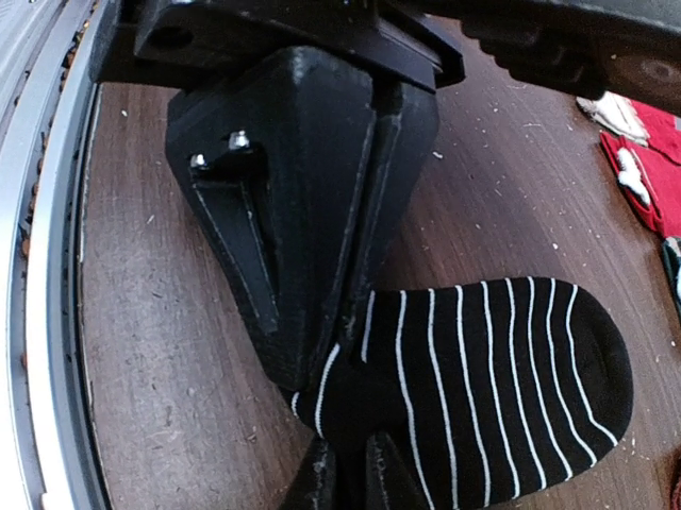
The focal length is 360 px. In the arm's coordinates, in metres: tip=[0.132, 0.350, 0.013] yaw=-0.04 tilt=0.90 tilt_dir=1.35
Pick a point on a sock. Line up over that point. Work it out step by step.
Sock: pixel (495, 383)
Spot straight below the gripper: (351, 445)
Gap right in the picture ≈ 0.053 m
Gap up in the picture ≈ 0.017 m
Picture right, in the arm's axes = (cos(yaw), sin(yaw)) = (cos(-0.04), sin(-0.04)) = (0.999, -0.040)
Picture up, in the arm's axes = (-sin(yaw), cos(yaw)) = (0.040, 0.999)
Move = gap right * picture right + gap up * picture up = 0.053 * (0.999, -0.040) + 0.017 * (0.040, 0.999) = (0.054, 0.015) m
Goal = tip + move = (0.132, 0.350) + (0.054, 0.015) = (0.186, 0.365) m
Distance to move = sqrt(0.054^2 + 0.015^2) = 0.056 m
Lined up before the move (within 0.02 m)? 0.056 >= 0.02, so no
